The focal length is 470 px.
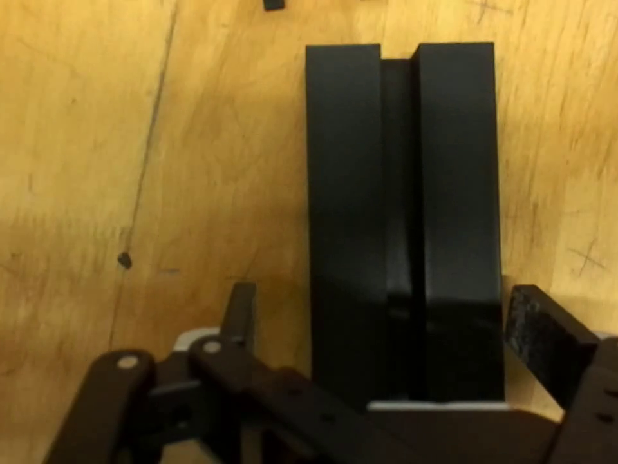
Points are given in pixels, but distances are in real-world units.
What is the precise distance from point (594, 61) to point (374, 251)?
0.109 meters

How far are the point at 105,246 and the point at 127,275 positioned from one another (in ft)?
0.043

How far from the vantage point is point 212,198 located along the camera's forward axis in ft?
0.561

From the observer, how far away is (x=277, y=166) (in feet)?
0.565

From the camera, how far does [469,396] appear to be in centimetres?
15.6

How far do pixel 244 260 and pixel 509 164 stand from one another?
0.336 feet

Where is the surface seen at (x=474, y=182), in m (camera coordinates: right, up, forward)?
(0.055, 0.017, 0.159)

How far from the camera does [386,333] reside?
0.521ft

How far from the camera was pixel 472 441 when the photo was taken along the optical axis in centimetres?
8.8

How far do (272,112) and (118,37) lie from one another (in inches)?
2.48

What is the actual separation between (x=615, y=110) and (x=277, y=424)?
0.169m

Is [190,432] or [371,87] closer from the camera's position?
[190,432]

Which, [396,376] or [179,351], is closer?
[179,351]

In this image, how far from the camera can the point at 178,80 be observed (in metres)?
0.172

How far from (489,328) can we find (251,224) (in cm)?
8.8

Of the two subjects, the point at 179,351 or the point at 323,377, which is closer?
the point at 179,351

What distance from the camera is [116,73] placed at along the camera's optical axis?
0.563 feet

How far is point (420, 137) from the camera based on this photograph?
0.523ft

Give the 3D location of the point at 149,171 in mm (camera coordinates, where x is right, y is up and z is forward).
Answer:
(-58, 22, 171)

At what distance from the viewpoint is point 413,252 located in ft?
0.533

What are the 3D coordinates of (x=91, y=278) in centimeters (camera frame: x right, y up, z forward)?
(-7.9, -1.7, 16.9)
